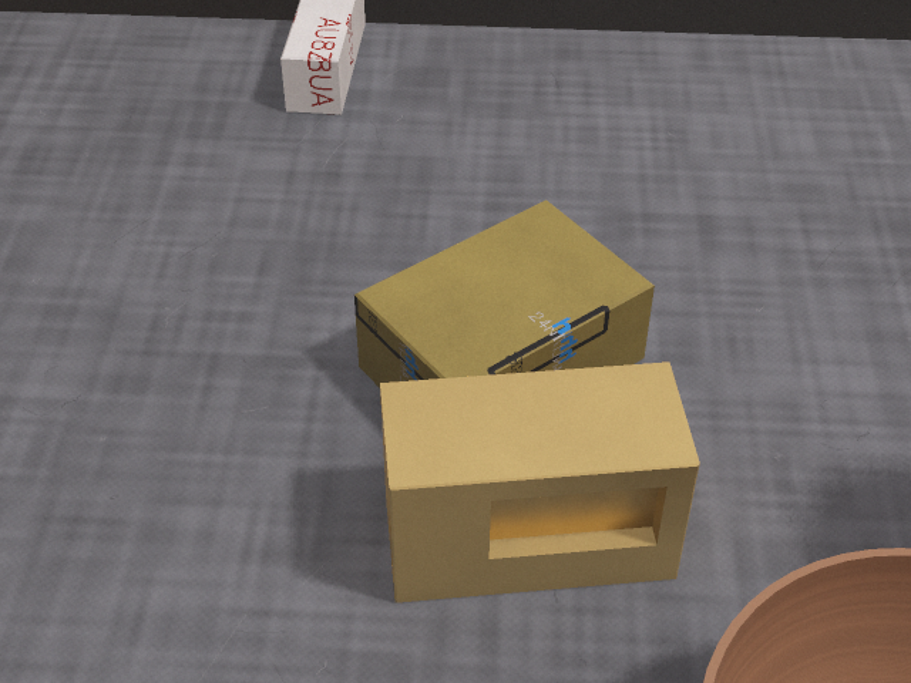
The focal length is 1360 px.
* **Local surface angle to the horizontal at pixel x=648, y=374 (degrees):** 0
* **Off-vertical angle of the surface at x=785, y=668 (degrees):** 23
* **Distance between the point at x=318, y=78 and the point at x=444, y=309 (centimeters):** 15
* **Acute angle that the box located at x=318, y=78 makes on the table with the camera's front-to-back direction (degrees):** 5
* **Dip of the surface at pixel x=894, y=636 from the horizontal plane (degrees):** 68
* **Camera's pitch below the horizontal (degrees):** 45
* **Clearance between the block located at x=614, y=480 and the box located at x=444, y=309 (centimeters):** 1
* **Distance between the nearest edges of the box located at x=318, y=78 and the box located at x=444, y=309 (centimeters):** 11
